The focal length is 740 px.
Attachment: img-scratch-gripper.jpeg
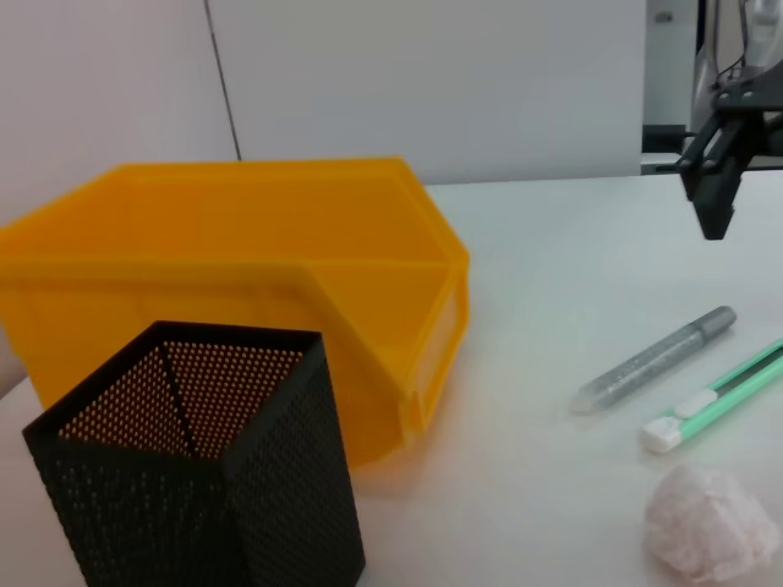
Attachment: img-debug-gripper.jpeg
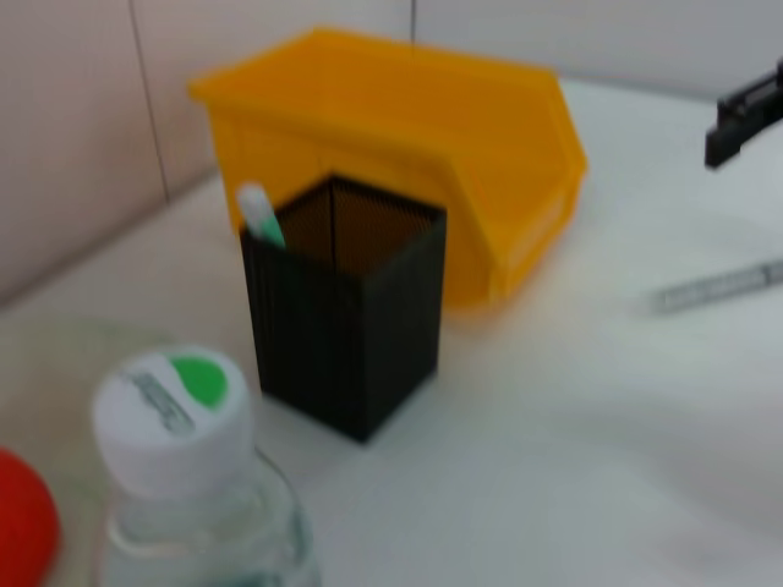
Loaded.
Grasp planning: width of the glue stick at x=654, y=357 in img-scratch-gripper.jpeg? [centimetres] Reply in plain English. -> roughly 1.6 centimetres
